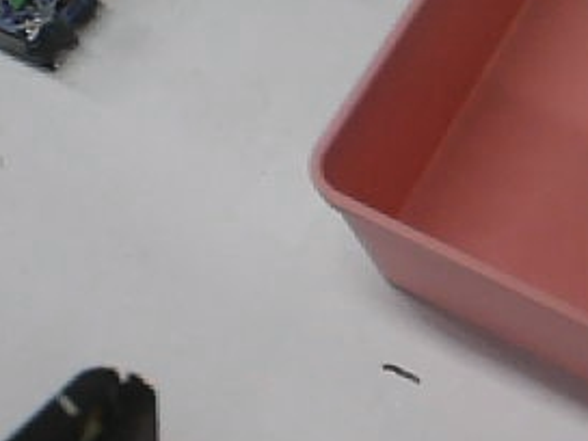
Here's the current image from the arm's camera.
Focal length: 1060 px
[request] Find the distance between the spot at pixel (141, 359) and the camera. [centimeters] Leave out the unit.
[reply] 41.7
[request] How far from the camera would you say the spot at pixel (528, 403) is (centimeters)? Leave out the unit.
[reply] 38.7
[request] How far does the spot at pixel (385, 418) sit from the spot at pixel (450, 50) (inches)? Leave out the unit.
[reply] 5.4
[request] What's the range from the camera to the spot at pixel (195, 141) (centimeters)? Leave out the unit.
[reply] 44.6
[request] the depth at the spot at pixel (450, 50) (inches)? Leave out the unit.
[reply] 15.1
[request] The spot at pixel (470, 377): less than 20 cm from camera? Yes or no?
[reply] no
